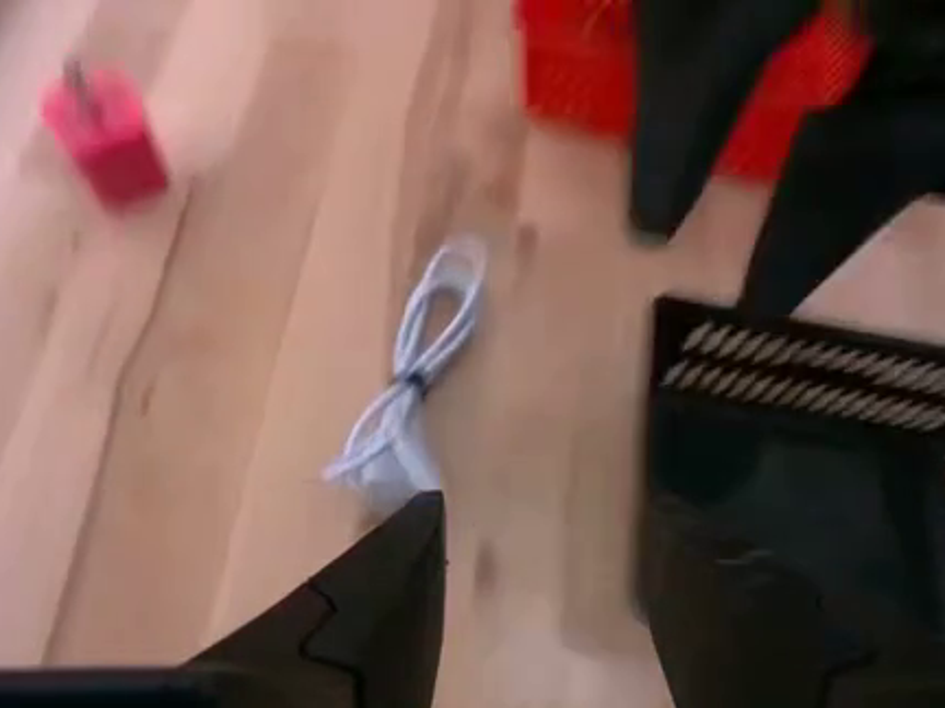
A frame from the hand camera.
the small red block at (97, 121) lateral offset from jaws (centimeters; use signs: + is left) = +16
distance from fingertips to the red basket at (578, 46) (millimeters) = 252
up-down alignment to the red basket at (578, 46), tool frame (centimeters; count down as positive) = -9
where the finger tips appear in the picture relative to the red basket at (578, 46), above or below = below
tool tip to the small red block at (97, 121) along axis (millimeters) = 195
